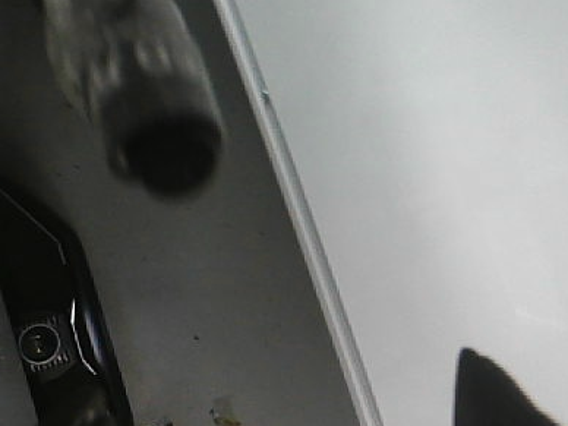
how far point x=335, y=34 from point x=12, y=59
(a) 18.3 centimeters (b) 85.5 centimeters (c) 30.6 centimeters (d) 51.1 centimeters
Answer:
b
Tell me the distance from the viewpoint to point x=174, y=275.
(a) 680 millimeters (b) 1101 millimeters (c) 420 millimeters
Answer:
b
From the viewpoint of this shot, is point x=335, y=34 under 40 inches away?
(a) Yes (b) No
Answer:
a
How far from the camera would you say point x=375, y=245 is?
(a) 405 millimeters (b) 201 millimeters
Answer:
a
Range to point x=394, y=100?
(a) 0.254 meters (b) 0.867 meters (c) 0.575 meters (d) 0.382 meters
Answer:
d
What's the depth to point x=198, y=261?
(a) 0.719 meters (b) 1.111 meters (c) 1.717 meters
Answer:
b
